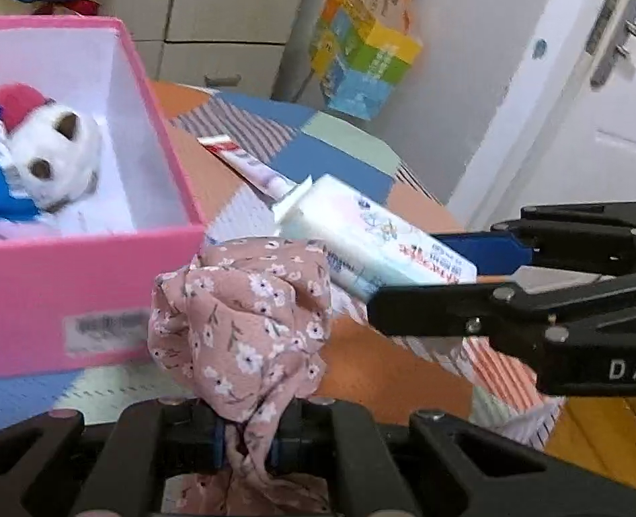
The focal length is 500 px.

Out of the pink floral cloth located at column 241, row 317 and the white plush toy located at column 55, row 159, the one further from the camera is the white plush toy.
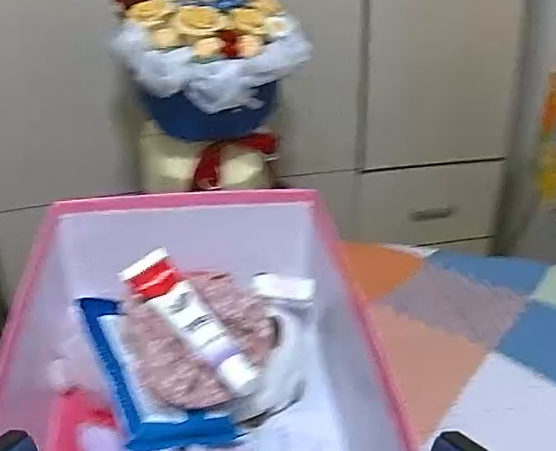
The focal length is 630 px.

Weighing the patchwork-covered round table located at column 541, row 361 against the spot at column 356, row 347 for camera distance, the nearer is the spot at column 356, row 347.
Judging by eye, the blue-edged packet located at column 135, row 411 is 35 centimetres from the camera.
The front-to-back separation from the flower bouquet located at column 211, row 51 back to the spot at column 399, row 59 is 36 centimetres.
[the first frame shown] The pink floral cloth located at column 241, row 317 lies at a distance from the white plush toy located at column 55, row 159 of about 27 centimetres.
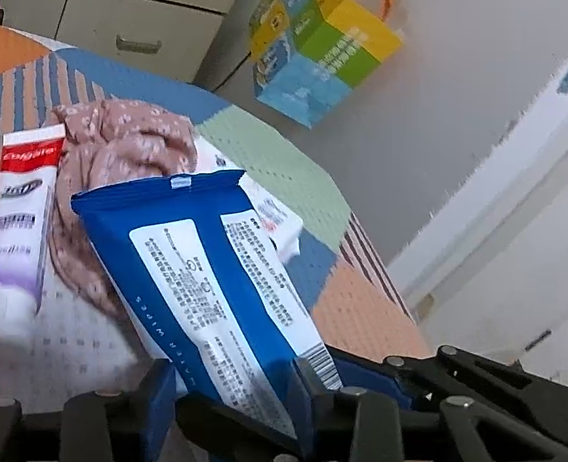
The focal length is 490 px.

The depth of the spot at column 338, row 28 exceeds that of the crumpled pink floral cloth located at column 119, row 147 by 39 centimetres.
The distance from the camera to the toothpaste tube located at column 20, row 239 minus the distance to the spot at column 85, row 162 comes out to -4 centimetres.
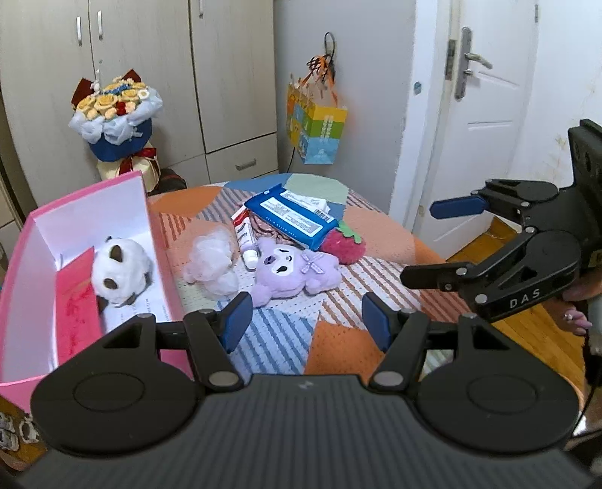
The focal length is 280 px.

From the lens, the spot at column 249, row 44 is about 89 centimetres away.
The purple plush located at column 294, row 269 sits 32 centimetres from the camera.
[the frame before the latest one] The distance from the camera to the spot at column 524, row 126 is 52 centimetres.
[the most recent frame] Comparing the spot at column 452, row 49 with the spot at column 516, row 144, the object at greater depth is the spot at column 516, row 144.
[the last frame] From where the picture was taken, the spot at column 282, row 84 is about 105 centimetres away.
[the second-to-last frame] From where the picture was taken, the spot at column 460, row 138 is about 58 centimetres away.
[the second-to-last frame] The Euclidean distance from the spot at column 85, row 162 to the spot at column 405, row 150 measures 52 centimetres.
